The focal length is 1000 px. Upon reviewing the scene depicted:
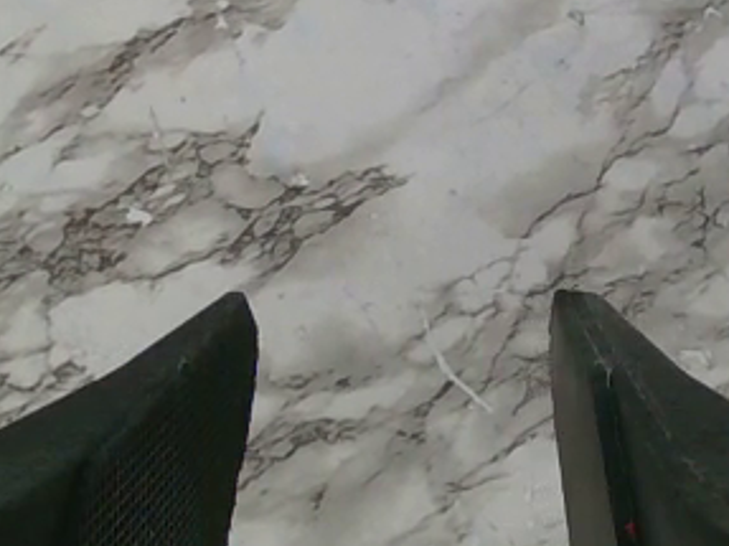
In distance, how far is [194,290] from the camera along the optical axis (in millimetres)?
331

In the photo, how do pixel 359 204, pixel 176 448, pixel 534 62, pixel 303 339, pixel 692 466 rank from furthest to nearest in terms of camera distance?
pixel 534 62, pixel 359 204, pixel 303 339, pixel 176 448, pixel 692 466

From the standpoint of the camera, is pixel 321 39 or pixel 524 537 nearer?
pixel 524 537

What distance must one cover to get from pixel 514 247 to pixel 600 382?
0.24m

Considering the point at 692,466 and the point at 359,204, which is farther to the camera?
the point at 359,204

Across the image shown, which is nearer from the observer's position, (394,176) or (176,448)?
(176,448)

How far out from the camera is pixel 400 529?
30.1 centimetres

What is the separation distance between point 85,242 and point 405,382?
0.12m

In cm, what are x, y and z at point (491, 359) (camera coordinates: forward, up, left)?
(32.4, -2.8, -4.2)

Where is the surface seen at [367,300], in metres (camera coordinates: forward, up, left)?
(0.332, -0.009, -0.001)

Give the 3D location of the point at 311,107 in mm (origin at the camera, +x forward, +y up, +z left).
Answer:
(363, 60, 19)

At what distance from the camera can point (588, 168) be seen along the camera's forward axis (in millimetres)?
356

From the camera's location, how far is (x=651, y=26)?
385 mm

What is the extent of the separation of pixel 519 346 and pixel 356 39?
13.5cm

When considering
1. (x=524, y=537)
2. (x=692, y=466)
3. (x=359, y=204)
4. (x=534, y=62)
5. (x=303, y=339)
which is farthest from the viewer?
(x=534, y=62)

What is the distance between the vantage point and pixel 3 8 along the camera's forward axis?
37.7cm

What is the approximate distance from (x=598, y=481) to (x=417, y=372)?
21.7 centimetres

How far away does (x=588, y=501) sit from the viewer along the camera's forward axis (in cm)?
11.2

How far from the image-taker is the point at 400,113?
1.192 ft

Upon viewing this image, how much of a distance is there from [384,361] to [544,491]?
6.4 centimetres

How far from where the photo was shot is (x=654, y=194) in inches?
13.87

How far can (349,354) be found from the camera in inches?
12.74

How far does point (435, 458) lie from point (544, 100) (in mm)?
142
